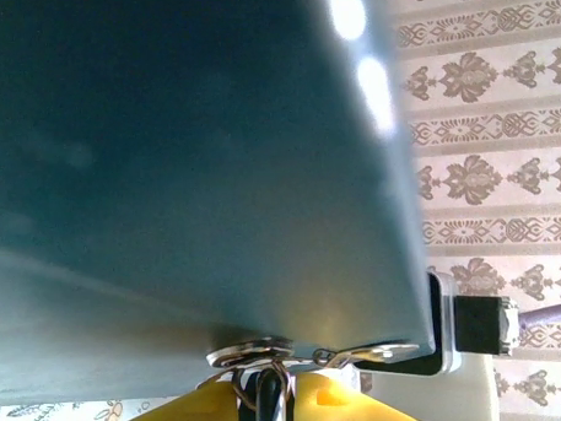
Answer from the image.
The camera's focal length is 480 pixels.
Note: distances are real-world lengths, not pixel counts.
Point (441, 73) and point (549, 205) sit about 23.0 cm from each other.
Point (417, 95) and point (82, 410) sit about 64.8 cm from each other.
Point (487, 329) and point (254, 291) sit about 15.3 cm from each other.
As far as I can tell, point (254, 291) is 6.5 cm from the camera.
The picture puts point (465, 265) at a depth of 67.3 cm.
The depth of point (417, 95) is 69.5 cm.
